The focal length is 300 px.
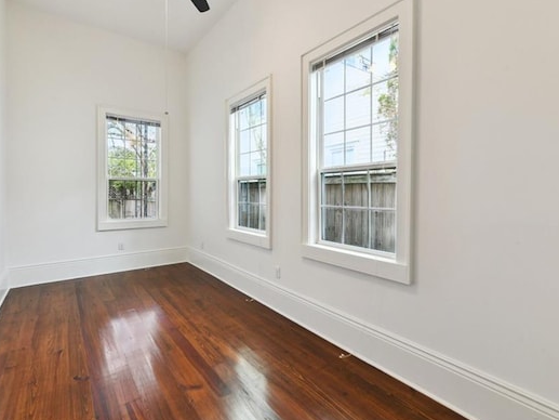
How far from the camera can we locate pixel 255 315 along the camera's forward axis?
286 cm

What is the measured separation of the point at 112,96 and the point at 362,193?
154 inches

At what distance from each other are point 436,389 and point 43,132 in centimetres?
488

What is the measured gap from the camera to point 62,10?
365 cm

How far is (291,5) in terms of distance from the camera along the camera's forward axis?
2.73 meters

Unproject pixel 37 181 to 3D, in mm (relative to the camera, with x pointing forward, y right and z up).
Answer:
(3706, -3155, 373)

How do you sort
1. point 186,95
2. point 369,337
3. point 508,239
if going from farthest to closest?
point 186,95 > point 369,337 > point 508,239

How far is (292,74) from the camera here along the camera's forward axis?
108 inches

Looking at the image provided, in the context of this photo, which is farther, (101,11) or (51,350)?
(101,11)

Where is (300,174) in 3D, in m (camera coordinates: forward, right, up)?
(2.69, 0.18, 0.32)

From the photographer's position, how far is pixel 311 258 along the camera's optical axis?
257 centimetres

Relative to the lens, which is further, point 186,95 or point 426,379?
point 186,95

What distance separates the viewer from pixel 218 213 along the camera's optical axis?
160 inches

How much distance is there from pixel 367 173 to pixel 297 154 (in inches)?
27.6

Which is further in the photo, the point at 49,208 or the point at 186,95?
the point at 186,95

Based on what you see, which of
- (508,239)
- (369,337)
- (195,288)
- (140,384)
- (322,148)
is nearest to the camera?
(508,239)

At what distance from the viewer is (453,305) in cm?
171

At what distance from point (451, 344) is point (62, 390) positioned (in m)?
2.26

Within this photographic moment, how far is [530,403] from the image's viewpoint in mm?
1447

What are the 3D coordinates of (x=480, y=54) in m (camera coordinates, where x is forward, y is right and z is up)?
(1.58, 1.02, 0.80)

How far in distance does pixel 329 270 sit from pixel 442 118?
1327mm

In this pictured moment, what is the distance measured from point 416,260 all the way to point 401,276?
0.45 ft

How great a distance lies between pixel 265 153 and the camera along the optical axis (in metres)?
3.30
